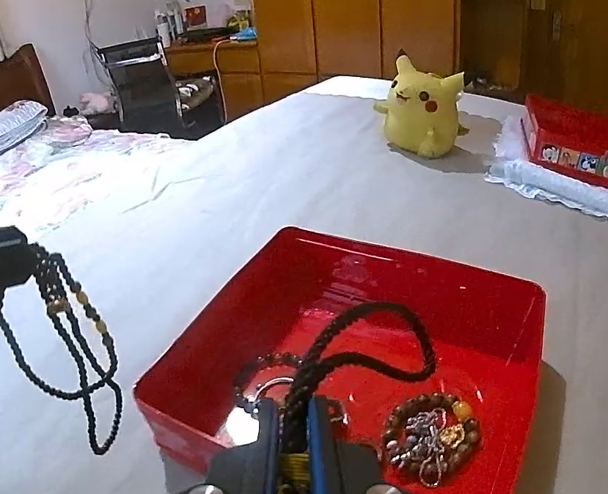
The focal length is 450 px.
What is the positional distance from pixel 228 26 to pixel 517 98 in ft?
6.725

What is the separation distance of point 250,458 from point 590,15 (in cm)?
275.3

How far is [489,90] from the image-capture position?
80.08 inches

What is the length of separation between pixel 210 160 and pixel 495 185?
1.536 ft

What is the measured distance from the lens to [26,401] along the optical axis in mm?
344

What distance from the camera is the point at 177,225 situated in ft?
1.911

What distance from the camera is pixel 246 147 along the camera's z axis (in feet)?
2.606

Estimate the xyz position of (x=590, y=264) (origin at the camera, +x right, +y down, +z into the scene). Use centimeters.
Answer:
(34.9, 1.1, 46.9)

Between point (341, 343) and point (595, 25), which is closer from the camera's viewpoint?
point (341, 343)

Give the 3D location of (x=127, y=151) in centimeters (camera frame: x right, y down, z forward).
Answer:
(-75.4, -42.8, 181.2)

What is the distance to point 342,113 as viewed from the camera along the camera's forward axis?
93.4 cm

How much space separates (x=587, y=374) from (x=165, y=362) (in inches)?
14.12

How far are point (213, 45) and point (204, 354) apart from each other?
2625mm

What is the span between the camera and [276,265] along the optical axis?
423 millimetres

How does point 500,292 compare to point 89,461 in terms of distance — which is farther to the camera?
point 500,292

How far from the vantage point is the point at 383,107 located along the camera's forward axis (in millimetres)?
725

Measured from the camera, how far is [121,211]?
2.075 ft

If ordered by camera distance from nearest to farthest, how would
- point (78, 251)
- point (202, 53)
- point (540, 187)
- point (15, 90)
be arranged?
point (78, 251), point (540, 187), point (15, 90), point (202, 53)

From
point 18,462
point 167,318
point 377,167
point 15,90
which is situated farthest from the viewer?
point 15,90

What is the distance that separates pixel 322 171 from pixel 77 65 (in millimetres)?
2714

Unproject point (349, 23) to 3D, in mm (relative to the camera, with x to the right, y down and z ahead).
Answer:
(233, -1143, 2087)

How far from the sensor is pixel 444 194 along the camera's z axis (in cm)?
61.3

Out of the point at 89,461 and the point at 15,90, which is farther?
the point at 15,90
